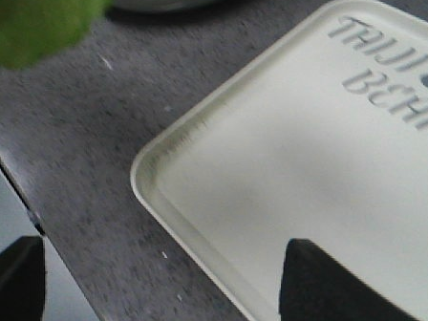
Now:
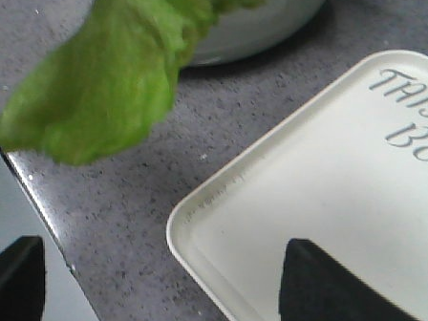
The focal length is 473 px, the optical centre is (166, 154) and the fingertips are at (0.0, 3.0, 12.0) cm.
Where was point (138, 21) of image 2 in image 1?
out of view
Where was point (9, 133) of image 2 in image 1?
out of view
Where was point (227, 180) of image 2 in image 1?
[190, 126]
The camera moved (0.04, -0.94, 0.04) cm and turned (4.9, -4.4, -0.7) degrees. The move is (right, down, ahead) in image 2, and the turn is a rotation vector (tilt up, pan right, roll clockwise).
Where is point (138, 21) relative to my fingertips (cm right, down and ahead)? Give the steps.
Same point in image 1: out of view, so can't triangulate
Depth ≈ 15.5 cm
Right of the camera = (x - centre x) * depth / focal length = (138 - 166) * 15.5 / 473 = -0.9 cm
Down from the camera = (y - centre y) * depth / focal length = (21 - 154) * 15.5 / 473 = -4.4 cm
From the fingertips = (right, down, depth) - fingertips = (-0.9, -4.4, 15.5) - (0.0, 3.0, 12.0) = (-0.9, -7.4, 3.5) cm
If I closed now, would that point be between the fingertips? no
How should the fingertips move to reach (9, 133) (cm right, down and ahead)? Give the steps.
Same point in image 1: out of view, so can't triangulate
Depth ≈ 17.2 cm
Right of the camera = (x - centre x) * depth / focal length = (9 - 166) * 17.2 / 473 = -5.7 cm
Down from the camera = (y - centre y) * depth / focal length = (133 - 154) * 17.2 / 473 = -0.8 cm
From the fingertips = (right, down, depth) - fingertips = (-5.7, -0.8, 17.2) - (0.0, 3.0, 12.0) = (-5.7, -3.8, 5.2) cm
If I closed now, would that point be between the fingertips? no
